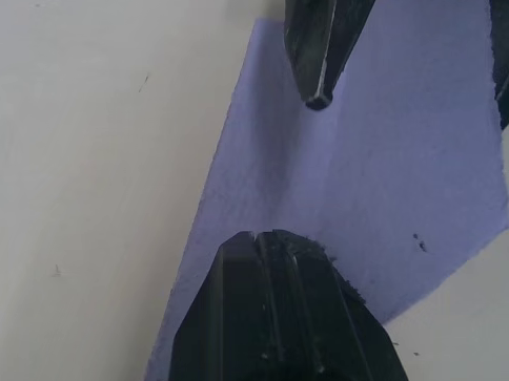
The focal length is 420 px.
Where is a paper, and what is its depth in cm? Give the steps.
Location: (389, 177)
Edge pixels: (207, 180), (465, 261)
Apparent size = sqrt((465 - 207)^2 + (261 - 180)^2) = 270 px
Real size ≈ 6.4 cm
Depth = focal length * real size / apparent size = 420 * 6.4 / 270 = 10.0 cm
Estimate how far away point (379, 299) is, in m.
0.09
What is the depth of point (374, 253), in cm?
9.0
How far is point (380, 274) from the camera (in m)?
0.09
